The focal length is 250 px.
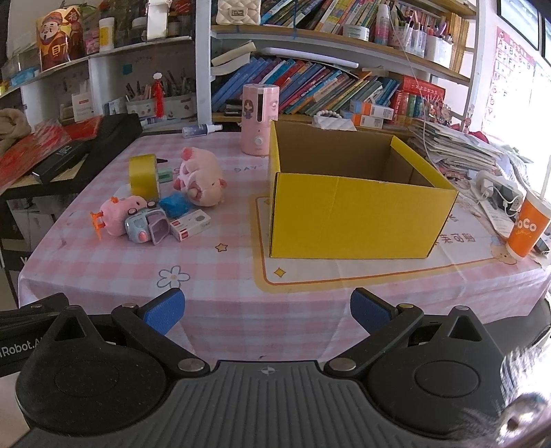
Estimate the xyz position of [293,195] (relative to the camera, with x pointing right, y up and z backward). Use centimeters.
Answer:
(2.9, 3.5, -26.8)

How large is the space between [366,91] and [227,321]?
32.32 inches

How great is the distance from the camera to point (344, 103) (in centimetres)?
76.0

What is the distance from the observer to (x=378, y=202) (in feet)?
0.888

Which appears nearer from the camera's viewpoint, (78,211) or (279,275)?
(279,275)

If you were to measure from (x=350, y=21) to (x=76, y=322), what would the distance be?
924 mm

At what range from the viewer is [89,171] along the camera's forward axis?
1.603 ft

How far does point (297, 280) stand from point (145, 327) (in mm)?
240

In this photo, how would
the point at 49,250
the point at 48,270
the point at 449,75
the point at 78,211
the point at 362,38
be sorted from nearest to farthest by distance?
the point at 48,270 → the point at 49,250 → the point at 78,211 → the point at 362,38 → the point at 449,75

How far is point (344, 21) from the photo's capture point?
1.925ft

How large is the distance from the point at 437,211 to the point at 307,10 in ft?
2.341

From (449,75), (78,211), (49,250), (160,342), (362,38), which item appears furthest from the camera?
(449,75)

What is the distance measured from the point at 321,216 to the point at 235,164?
1.010ft

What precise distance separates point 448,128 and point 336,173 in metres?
0.519

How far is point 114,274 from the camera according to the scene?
28.1cm

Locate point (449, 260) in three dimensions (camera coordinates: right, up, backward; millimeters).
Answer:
(292, -50, -331)

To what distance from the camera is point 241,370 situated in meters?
0.055

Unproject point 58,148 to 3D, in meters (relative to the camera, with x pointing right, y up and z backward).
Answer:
(-0.581, 0.225, -0.521)

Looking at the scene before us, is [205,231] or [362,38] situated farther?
[362,38]

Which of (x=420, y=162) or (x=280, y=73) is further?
(x=280, y=73)

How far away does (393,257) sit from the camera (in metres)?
0.327

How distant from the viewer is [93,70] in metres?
0.613

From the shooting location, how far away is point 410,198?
26.6 cm
